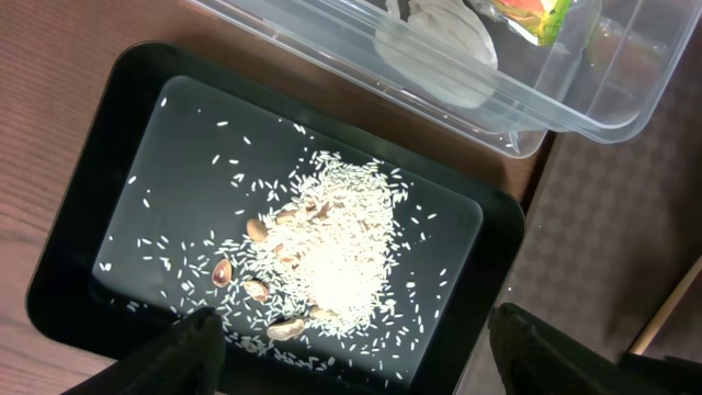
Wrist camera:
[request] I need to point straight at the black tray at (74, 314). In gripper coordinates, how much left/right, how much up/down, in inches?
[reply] 7.2in to the left and 3.9in down.
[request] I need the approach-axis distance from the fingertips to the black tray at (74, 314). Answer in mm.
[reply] 103mm.
